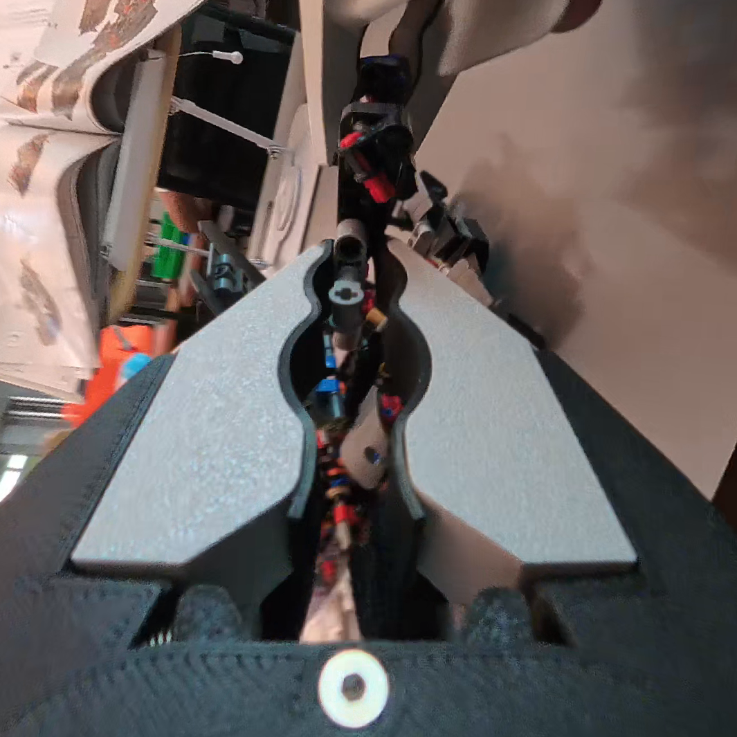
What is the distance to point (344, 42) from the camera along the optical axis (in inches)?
5.86

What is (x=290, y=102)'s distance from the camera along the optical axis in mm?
700

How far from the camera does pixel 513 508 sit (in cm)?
7.2

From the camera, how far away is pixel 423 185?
0.26 m

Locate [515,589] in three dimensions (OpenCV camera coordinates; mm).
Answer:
(16, 24, 66)

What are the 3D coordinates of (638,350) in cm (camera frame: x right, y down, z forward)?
(8.5, -0.7, 17.9)

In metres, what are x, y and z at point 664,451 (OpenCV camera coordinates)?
(0.086, 0.023, 0.169)

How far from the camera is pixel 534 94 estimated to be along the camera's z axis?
0.23m

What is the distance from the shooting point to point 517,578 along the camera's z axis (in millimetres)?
66

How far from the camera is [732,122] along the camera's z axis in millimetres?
154

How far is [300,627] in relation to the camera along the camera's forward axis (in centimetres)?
34.2

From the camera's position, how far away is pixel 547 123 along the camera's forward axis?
0.743 ft
